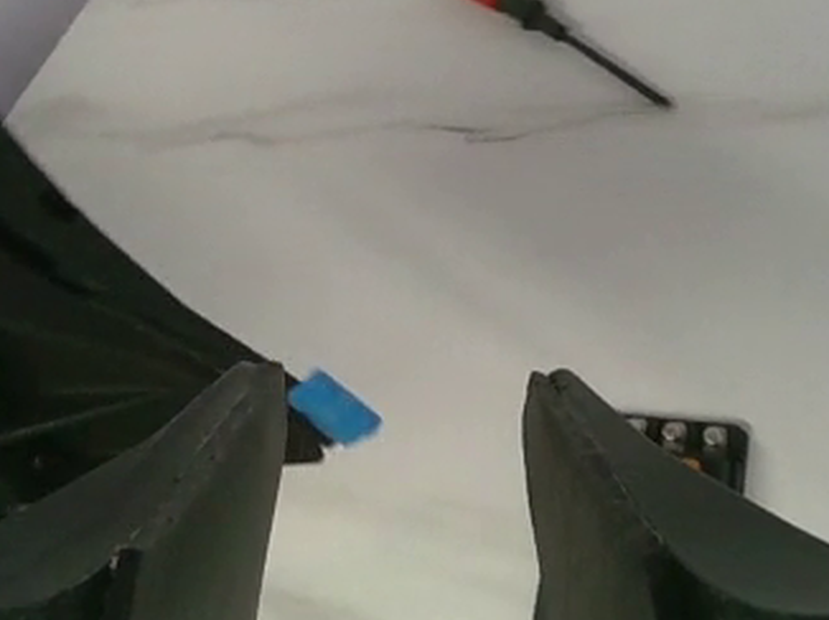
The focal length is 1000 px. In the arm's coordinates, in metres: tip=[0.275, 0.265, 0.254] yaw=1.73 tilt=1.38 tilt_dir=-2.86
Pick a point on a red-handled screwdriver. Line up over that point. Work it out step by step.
Red-handled screwdriver: at (542, 19)
Going straight down, the gripper lands at: (787, 595)
Offset right in the picture ≈ -0.066 m
Offset up in the picture ≈ 0.261 m
Picture right, in the arm's axes = (cos(yaw), sin(yaw)) = (cos(1.73), sin(1.73)) = (-0.159, 0.987)
Picture up, in the arm's axes = (-sin(yaw), cos(yaw)) = (-0.987, -0.159)
Move = offset right × picture right + offset up × picture up = -0.066 × (-0.159, 0.987) + 0.261 × (-0.987, -0.159) = (-0.247, -0.107) m
New position = tip + move = (0.275, 0.265) + (-0.247, -0.107) = (0.028, 0.158) m
Distance to move = √((-0.247)² + (-0.107)²) = 0.269 m
Lined up already (within 0.02 m)? 0.269 ≥ 0.02, so no
